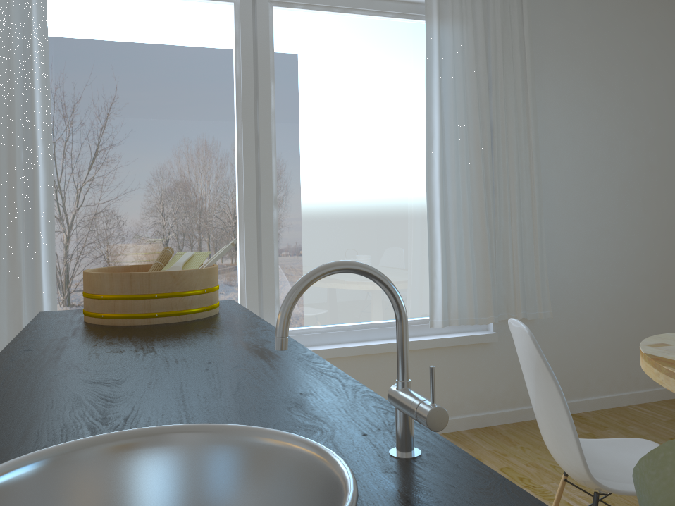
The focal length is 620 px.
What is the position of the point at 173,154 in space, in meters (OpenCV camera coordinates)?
(-0.83, -0.50, 3.15)

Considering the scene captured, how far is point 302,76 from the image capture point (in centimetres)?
335

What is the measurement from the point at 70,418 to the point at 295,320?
8.34 ft

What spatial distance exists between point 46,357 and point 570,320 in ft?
10.8

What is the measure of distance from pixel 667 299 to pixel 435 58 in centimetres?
224

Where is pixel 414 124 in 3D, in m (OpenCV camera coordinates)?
(0.45, -0.75, 3.58)

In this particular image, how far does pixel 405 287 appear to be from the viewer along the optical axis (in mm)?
3596

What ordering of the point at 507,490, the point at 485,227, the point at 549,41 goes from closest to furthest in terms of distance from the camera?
the point at 507,490 → the point at 485,227 → the point at 549,41

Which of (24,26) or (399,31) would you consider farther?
(399,31)

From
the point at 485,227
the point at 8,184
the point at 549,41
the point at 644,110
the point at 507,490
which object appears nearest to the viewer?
the point at 507,490

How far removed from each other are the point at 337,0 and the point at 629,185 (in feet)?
7.21

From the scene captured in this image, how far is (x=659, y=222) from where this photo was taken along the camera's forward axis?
4.07 meters

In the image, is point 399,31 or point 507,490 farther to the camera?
point 399,31

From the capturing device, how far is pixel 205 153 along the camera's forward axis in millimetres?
3199

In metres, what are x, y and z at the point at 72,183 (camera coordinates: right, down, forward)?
(-1.28, -0.34, 3.00)

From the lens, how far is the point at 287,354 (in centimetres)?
123

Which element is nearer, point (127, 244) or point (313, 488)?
point (313, 488)

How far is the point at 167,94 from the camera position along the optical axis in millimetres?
3123

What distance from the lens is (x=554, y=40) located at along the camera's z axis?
3.76 m

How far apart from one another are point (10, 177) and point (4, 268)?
40 cm

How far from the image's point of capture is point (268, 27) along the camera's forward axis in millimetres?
3243

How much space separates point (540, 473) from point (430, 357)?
0.83 m

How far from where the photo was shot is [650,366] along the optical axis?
211cm
